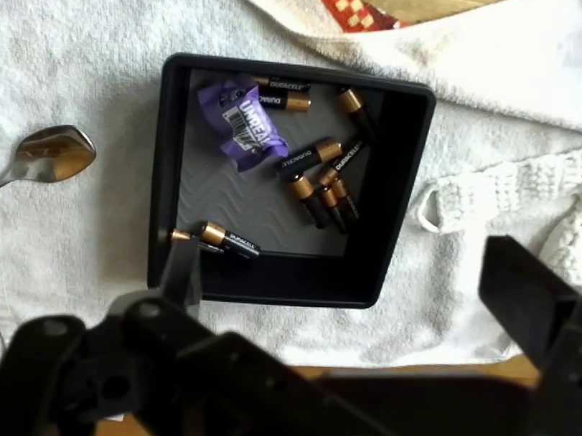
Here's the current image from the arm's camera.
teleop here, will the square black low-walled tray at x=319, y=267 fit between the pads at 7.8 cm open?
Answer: No.
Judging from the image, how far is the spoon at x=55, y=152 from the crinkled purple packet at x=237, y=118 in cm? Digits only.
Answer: 12.7
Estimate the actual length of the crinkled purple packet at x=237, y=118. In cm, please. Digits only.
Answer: 5.9
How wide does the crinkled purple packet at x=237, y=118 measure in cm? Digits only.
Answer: 3.7
